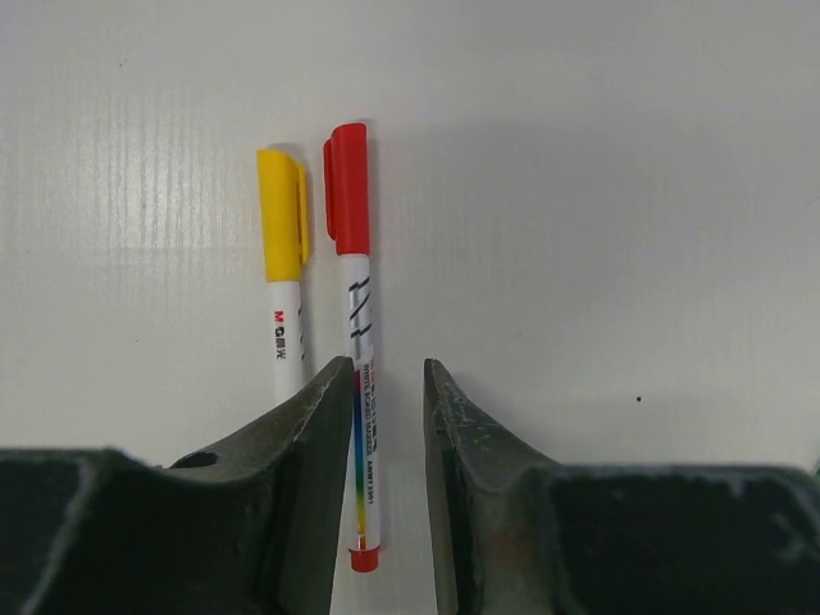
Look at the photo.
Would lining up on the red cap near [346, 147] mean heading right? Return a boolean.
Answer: False
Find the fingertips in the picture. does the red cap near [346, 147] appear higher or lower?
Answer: Higher.
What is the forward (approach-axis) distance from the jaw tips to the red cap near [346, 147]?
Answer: Around 6.1 centimetres.
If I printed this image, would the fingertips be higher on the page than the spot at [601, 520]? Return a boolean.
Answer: True.
